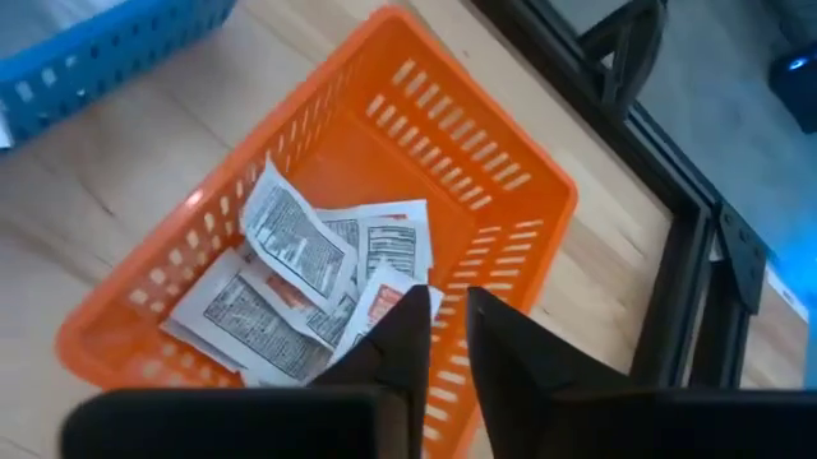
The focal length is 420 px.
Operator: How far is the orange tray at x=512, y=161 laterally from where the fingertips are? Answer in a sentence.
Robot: Lining my fingers up with the orange tray at x=512, y=161 takes a sideways move of 1.4 inches right.
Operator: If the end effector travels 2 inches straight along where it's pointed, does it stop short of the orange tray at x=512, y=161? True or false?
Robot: true
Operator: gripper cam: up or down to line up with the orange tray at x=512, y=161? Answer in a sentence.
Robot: In the camera picture, the vertical way to aim at the orange tray at x=512, y=161 is up.
